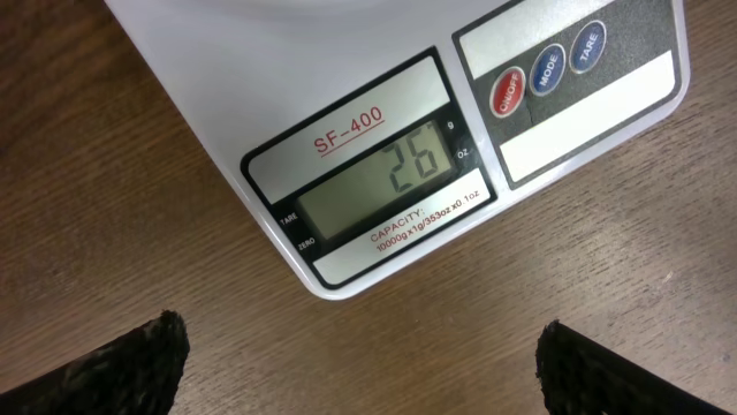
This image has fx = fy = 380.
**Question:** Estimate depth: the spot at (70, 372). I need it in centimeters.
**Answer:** Its depth is about 6.2 centimeters.

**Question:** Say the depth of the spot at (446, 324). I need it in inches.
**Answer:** That's 6.3 inches.

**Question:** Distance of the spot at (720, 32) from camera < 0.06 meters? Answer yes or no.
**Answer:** no

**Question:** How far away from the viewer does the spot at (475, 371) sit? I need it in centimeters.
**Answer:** Roughly 16.7 centimeters from the viewpoint.

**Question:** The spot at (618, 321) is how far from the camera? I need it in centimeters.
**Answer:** Looks like 17.0 centimeters.

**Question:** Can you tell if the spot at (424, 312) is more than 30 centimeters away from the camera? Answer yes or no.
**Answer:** no

